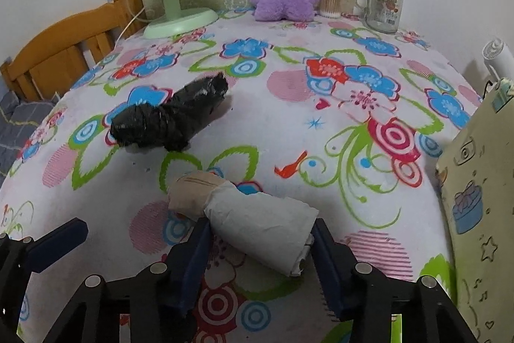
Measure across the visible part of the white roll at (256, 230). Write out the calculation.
True size ~ 3.2 cm
Endpoints: (247, 254), (270, 195)
Size in pixels = sqrt((270 - 247)**2 + (254 - 195)**2) = 63 px
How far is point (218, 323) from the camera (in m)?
0.10
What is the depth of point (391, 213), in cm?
13.2
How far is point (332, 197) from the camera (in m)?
0.14
